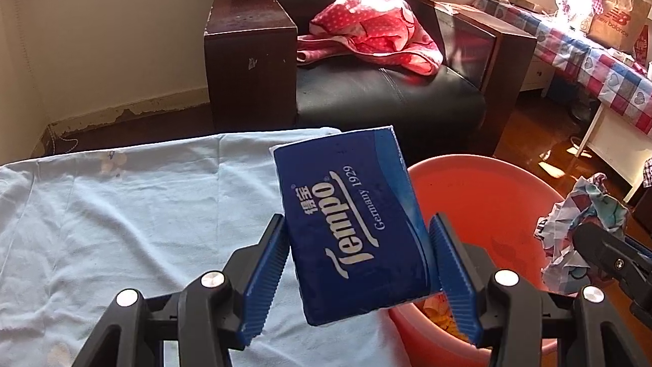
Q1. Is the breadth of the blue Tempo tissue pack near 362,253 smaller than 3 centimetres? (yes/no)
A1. no

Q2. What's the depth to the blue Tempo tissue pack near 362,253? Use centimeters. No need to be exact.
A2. around 10 centimetres

